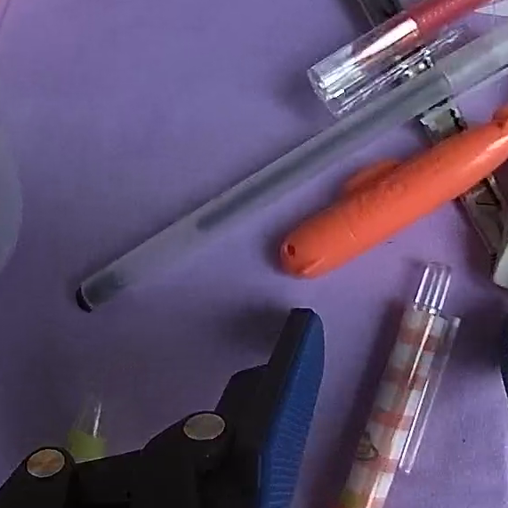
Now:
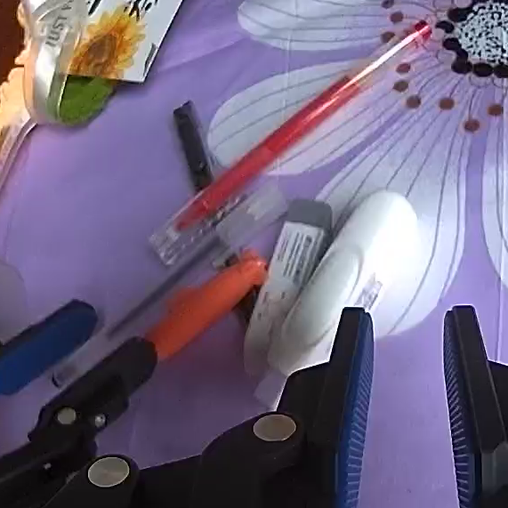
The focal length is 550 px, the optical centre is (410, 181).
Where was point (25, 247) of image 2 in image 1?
[15, 91]
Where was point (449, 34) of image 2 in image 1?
out of view
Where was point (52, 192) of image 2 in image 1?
[69, 13]
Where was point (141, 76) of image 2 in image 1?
out of view
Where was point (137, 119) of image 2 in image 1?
out of view
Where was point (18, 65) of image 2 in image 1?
out of view
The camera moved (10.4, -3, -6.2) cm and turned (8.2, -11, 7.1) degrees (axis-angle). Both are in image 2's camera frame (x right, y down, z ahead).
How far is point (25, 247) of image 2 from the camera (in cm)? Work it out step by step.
Match in image 1: (15, 91)
Lens distortion: too large to triangulate
Depth ~ 25.6 cm
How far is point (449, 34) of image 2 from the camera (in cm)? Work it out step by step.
Match in image 1: out of view, so can't triangulate
Depth ~ 22.3 cm
